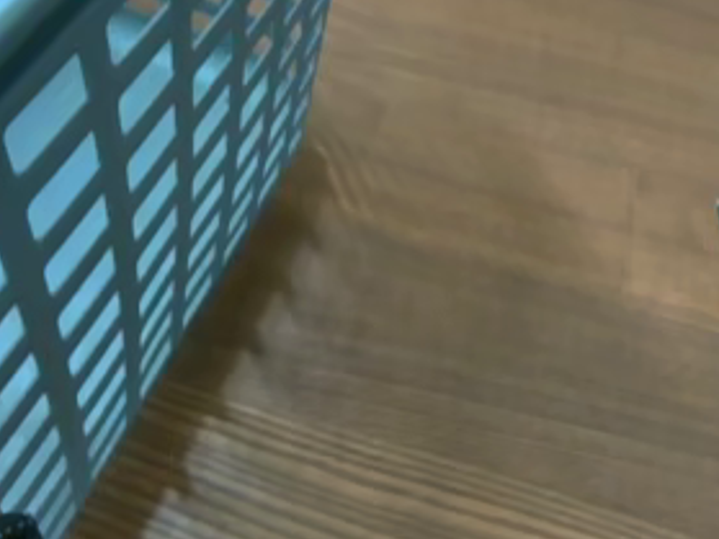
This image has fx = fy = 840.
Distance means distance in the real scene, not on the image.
distance from pixel x=382, y=403 to pixel x=189, y=313 is roughly 3.9 in
Measured from the camera, pixel x=300, y=158 is 19.4 in away.
distance from pixel x=356, y=480 to pixel x=702, y=233 is roughly 10.2 in
In this image, pixel x=702, y=233 is behind pixel x=189, y=313 by roughly 4.3 in.
From the viewpoint of this photo, pixel x=382, y=403 is 15.9 in away.
The estimated distance from pixel x=235, y=135 to pixel x=132, y=323 is 3.0 in.
